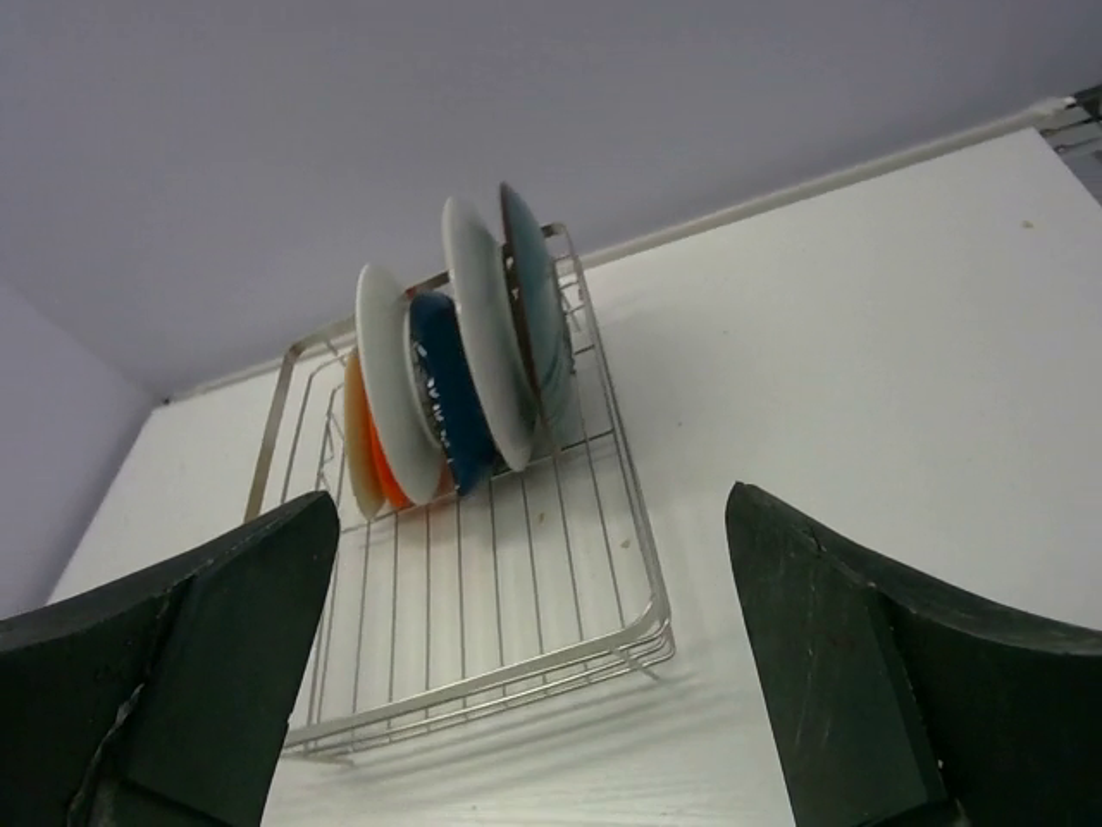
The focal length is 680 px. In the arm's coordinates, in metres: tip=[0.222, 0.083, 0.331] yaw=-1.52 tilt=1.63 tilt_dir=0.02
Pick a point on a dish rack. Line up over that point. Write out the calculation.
Dish rack: pixel (500, 598)
Spot straight below the gripper: (784, 825)
Gap right in the image ≈ -0.172 m
Gap up in the image ≈ 0.168 m
Image right, in the arm's axes = (cos(yaw), sin(yaw)) = (cos(-1.52), sin(-1.52)) = (0.051, -0.999)
Image up, in the arm's axes = (-sin(yaw), cos(yaw)) = (0.999, 0.051)
Move = gap right × image right + gap up × image up = -0.172 × (0.051, -0.999) + 0.168 × (0.999, 0.051) = (0.159, 0.180) m
Goal = tip + move = (0.222, 0.083) + (0.159, 0.180) = (0.381, 0.263) m
Distance to move = √(0.159² + 0.180²) = 0.240 m
Lined up before the move (within 0.02 m)? 0.240 ≥ 0.02, so no
